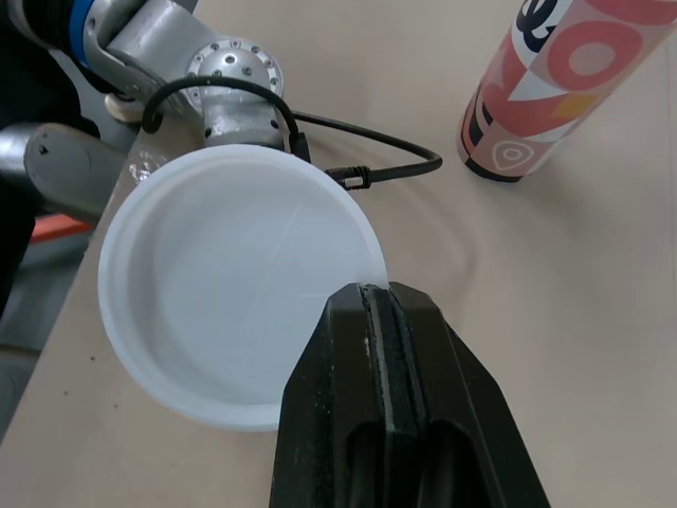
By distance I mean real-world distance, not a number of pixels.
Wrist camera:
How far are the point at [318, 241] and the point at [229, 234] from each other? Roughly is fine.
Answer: 2 cm
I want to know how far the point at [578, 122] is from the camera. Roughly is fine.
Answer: 23 cm
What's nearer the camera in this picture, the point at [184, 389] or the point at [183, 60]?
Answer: The point at [184, 389]
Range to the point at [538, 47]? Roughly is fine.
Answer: 20 cm
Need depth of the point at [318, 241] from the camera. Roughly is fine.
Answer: 11 cm
